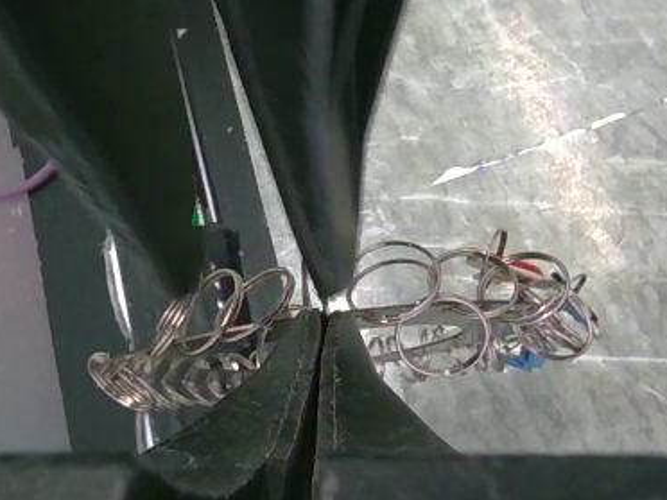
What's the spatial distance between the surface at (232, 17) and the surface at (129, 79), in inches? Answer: around 1.6 in
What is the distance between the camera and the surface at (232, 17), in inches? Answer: around 3.5 in
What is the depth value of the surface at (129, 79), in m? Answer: around 0.123 m
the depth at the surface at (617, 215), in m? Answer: around 0.370 m
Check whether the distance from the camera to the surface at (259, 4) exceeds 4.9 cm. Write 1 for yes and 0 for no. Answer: 1
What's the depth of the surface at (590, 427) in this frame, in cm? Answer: around 35.2 cm
